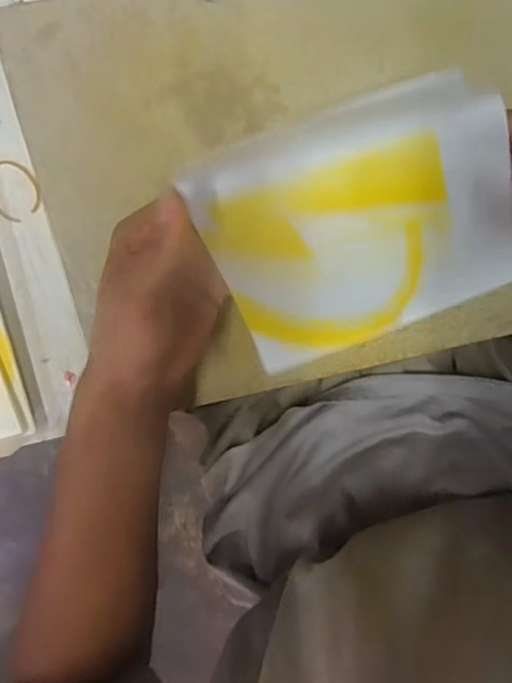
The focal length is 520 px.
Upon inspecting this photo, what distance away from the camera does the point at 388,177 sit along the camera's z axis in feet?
0.848

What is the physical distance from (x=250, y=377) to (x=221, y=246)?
0.122m

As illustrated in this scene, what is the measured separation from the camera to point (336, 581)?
317mm

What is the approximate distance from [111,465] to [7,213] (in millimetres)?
178

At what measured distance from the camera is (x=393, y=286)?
0.302 meters

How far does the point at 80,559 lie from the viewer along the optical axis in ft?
1.153

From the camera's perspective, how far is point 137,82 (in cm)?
31.9

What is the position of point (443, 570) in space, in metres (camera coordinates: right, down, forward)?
(0.112, 0.128, 0.321)

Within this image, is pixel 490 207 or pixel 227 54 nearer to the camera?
pixel 490 207

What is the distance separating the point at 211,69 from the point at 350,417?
30.6 centimetres

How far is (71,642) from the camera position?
1.210 feet

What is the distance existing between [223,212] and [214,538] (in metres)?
0.337

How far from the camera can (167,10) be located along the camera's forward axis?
0.302 m

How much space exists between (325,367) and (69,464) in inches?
6.60

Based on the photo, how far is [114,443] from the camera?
0.318 meters

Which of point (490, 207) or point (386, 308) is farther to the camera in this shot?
point (386, 308)

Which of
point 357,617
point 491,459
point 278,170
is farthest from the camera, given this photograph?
point 491,459

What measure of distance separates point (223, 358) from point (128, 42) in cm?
21.7

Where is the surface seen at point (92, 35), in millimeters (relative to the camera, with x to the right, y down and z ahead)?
(-103, -195, 312)

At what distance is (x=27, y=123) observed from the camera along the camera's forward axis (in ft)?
1.108

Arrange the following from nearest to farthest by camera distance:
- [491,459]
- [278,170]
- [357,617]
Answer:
[278,170] → [357,617] → [491,459]

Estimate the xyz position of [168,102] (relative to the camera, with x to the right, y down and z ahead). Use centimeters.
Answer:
(-5.6, -15.7, 32.2)

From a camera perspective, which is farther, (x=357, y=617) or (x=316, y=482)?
(x=316, y=482)
